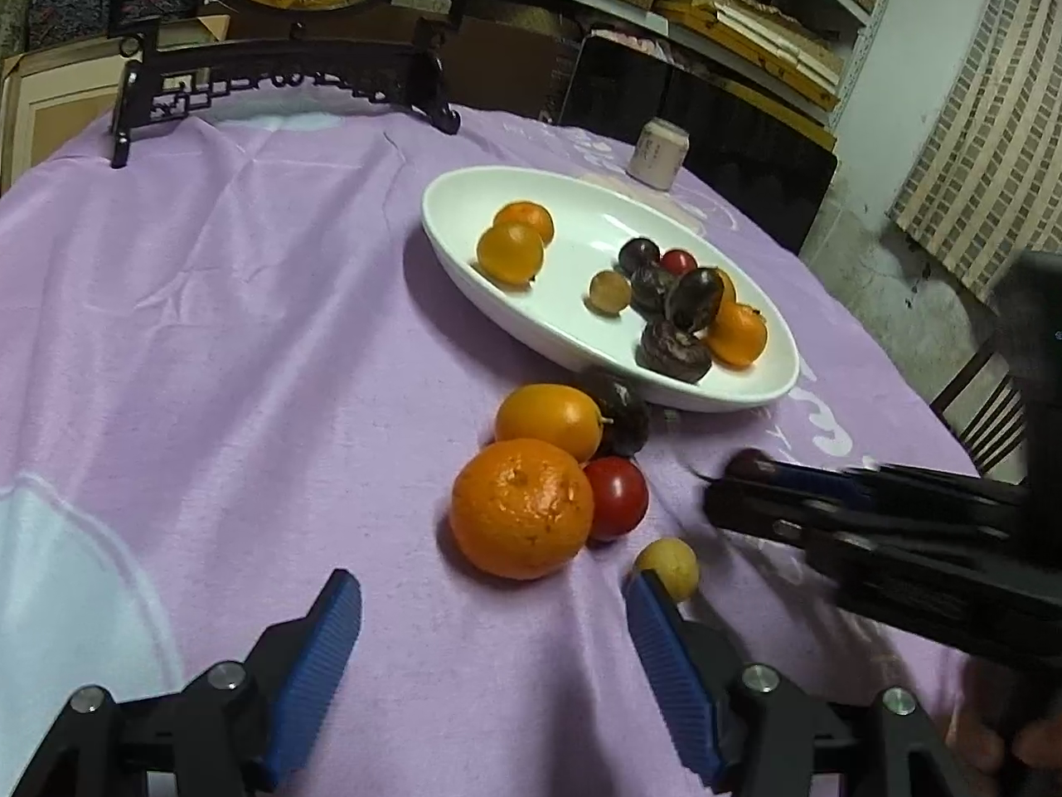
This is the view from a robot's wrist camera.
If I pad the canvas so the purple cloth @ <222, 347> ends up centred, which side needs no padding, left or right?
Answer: Right.
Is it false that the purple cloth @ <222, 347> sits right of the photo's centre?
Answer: Yes.
